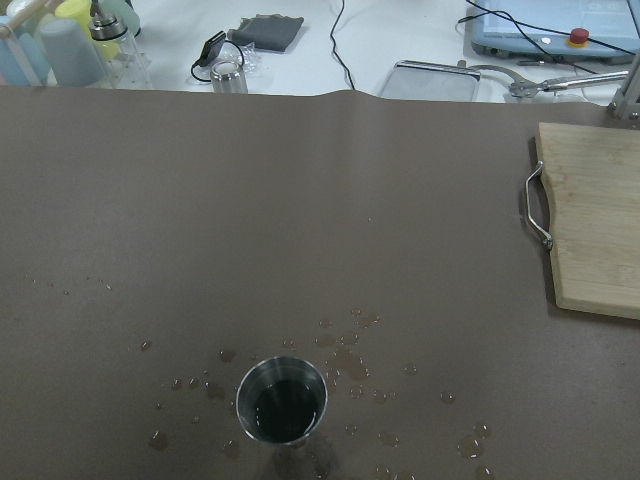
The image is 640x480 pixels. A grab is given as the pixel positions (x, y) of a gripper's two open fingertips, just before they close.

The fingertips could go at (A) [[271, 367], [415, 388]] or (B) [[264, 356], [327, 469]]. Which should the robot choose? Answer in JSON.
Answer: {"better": "B", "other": "slips"}

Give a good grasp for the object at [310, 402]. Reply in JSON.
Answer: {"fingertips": [[226, 435], [344, 387]]}

